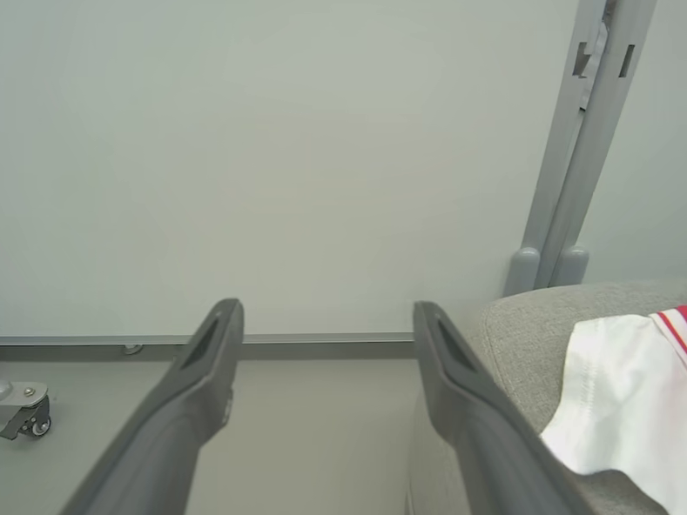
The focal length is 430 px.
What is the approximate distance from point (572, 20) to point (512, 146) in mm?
145

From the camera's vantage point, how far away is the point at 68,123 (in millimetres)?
516

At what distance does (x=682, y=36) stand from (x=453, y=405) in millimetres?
616

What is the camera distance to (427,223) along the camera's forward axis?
0.61 meters

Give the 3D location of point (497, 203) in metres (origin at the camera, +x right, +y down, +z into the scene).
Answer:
(0.207, -0.073, 0.598)

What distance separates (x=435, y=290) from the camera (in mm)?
669

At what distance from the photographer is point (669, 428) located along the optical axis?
0.735ft

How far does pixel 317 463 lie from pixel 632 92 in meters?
0.62

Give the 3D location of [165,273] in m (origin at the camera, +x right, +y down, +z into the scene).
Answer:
(-0.273, 0.025, 0.635)

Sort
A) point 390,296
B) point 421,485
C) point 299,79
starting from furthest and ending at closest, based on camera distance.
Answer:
1. point 390,296
2. point 299,79
3. point 421,485

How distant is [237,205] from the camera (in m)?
0.58

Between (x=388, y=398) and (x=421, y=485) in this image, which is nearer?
(x=421, y=485)

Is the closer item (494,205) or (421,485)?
(421,485)

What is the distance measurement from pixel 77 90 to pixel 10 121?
0.10 meters

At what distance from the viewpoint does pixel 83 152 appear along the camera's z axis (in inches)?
21.10

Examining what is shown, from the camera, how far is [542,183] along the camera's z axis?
588mm

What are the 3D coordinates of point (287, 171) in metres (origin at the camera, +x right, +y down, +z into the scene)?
(-0.074, -0.112, 0.563)

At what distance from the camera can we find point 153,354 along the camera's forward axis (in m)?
0.77

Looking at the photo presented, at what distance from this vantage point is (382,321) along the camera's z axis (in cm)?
69.6

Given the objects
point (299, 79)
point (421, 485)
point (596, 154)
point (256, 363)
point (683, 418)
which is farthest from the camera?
point (256, 363)

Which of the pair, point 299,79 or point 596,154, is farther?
point 596,154

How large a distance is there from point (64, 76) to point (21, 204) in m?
0.20

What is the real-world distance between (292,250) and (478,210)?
0.26m
